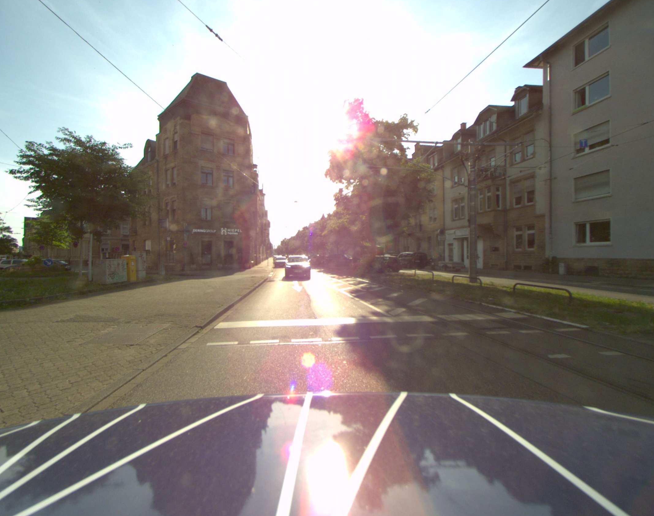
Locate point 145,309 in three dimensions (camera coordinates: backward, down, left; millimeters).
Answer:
(-7588, 1453, 5165)

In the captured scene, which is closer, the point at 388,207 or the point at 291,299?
the point at 291,299

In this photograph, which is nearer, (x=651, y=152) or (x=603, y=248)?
(x=651, y=152)

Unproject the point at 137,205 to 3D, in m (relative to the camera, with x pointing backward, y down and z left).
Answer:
(-13.38, -2.62, 9.59)

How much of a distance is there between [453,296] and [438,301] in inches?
52.6

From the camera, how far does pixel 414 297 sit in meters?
11.0

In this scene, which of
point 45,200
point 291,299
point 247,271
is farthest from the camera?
point 247,271

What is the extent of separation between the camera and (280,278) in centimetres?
1949

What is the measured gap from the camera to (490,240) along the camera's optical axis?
26211 mm

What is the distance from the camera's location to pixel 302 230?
70717 millimetres

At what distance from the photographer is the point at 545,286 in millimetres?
14937

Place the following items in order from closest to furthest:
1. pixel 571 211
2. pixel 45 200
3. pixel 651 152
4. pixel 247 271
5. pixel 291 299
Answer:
pixel 291 299 → pixel 45 200 → pixel 651 152 → pixel 571 211 → pixel 247 271

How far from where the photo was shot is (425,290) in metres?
12.3

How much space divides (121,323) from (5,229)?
70.7 metres

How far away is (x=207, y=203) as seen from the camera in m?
27.8

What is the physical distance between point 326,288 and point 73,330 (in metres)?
9.92

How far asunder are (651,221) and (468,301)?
45.5ft

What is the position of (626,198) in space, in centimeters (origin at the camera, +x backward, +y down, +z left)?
(-1645, -333, -1648)

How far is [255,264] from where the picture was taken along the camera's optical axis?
36.6m

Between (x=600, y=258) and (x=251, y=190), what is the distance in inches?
1162

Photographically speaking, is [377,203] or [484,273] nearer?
[377,203]

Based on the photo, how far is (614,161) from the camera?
1694 centimetres

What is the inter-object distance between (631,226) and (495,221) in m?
8.53
